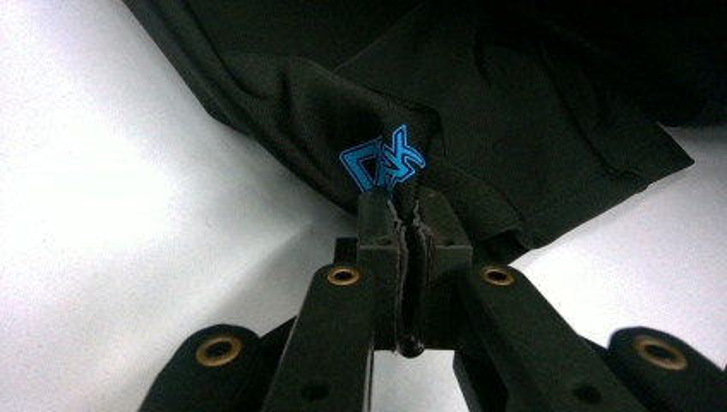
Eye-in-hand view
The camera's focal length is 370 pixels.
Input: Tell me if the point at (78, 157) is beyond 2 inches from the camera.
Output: yes
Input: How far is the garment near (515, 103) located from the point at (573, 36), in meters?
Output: roughly 0.048 meters
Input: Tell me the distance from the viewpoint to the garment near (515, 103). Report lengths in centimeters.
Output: roughly 16.8 centimeters
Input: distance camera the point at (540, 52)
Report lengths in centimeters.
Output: roughly 18.1 centimeters
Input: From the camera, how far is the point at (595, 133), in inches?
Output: roughly 6.7 inches
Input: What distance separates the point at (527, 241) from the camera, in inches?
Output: roughly 5.5 inches
